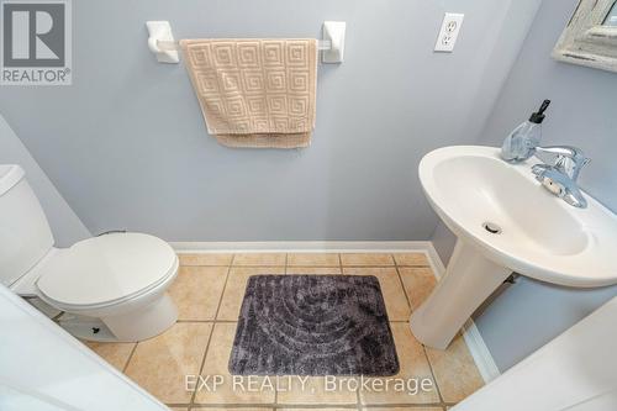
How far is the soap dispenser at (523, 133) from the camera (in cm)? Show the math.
Edges: (550, 102), (499, 153)
Actual size ≈ 22.3 cm
Size in the image = √((550 - 499)² + (153 - 102)²) = 72 px
Focal length ≈ 260 px
Depth = focal length × actual size / size in the image = 260 × 22.3 / 72 = 80.5 cm
